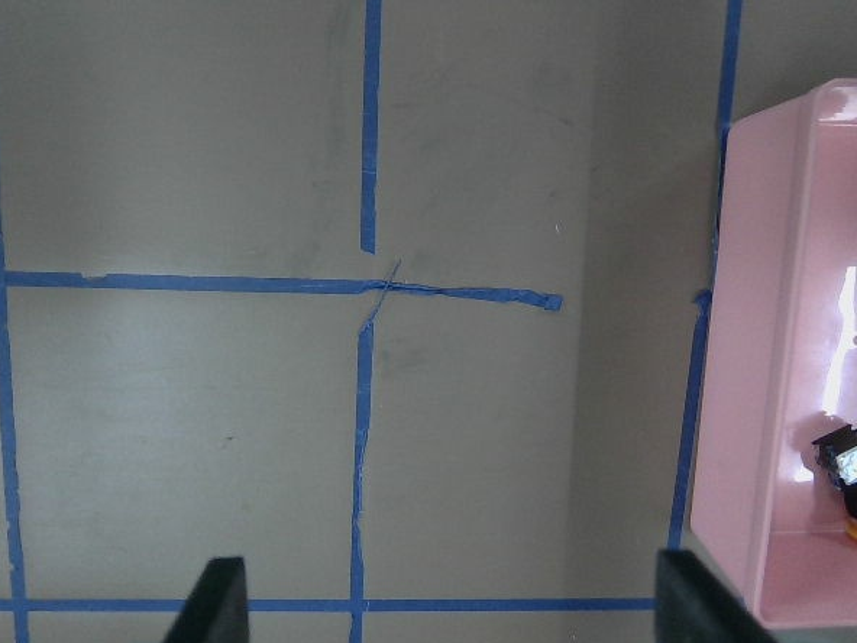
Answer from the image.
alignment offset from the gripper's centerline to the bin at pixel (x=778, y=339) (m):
right 0.21, up 0.03
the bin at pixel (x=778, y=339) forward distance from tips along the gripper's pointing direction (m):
0.23
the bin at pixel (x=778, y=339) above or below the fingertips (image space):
above
